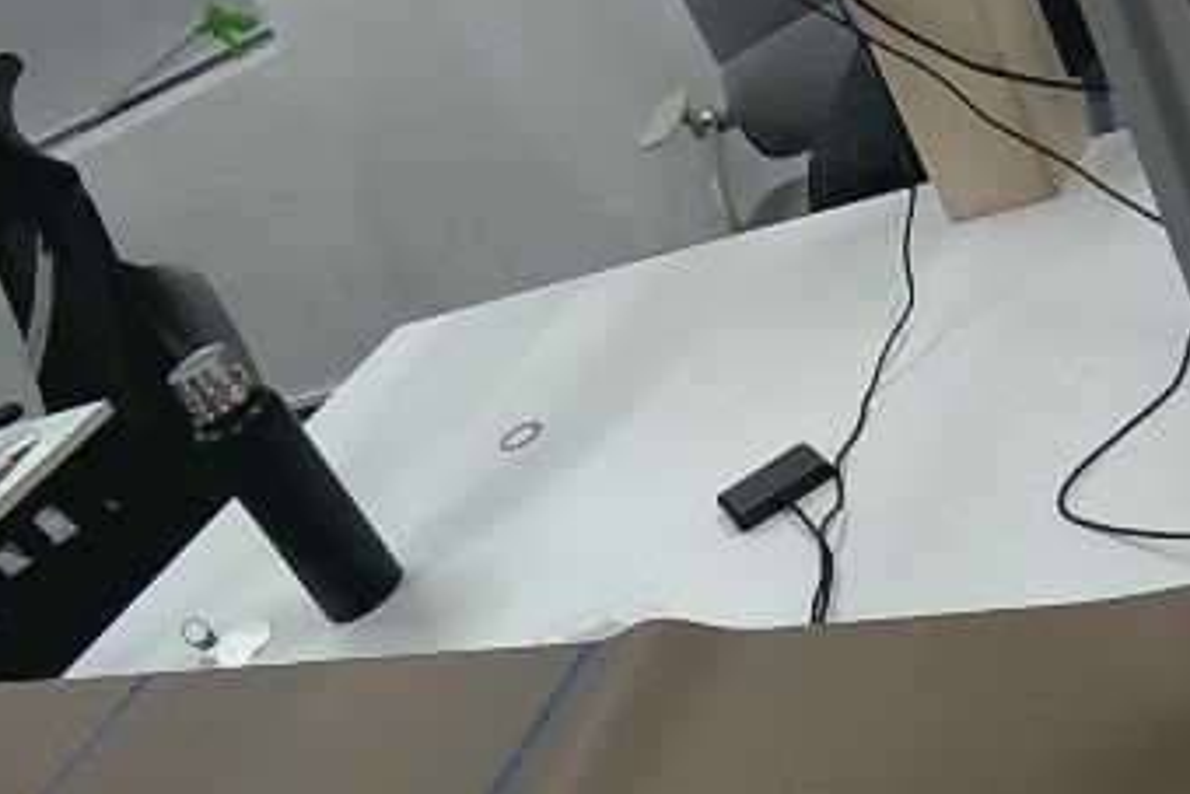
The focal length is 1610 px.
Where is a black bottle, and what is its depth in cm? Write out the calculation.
Pixel: (264, 456)
Endpoints: (192, 355), (372, 609)
Apparent size = sqrt((372 - 192)^2 + (609 - 355)^2) = 311 px
Real size ≈ 23.3 cm
Distance = focal length * real size / apparent size = 1610 * 23.3 / 311 = 120.6 cm
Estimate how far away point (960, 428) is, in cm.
103.5
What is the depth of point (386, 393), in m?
1.65
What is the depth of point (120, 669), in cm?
138.8
